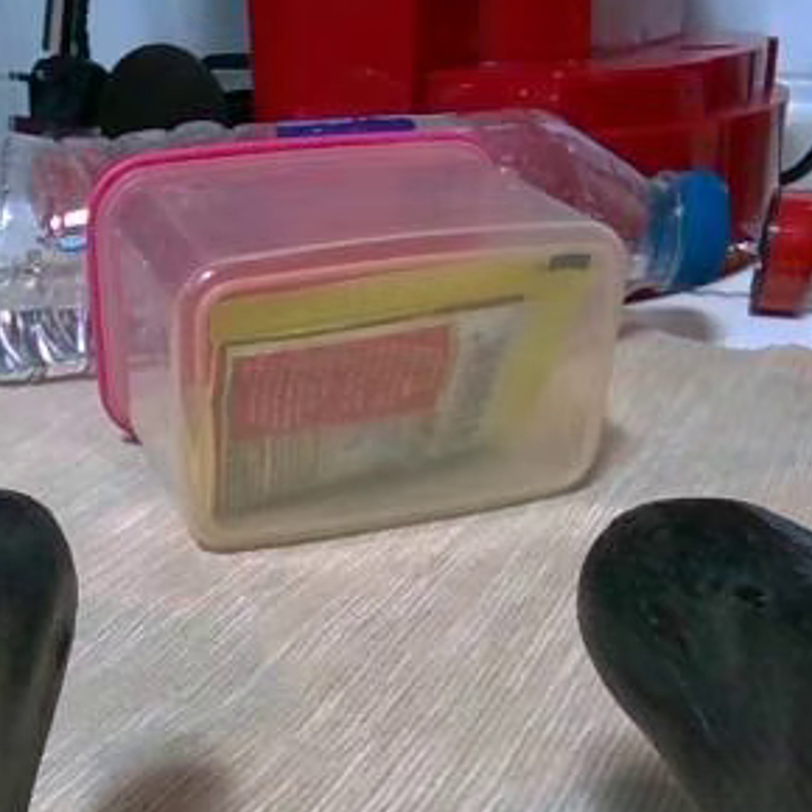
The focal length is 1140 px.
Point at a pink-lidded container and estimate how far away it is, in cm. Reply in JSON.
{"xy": [357, 331], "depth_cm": 19.1}
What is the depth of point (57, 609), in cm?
10.0
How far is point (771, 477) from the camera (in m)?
0.219
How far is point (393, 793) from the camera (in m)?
0.136
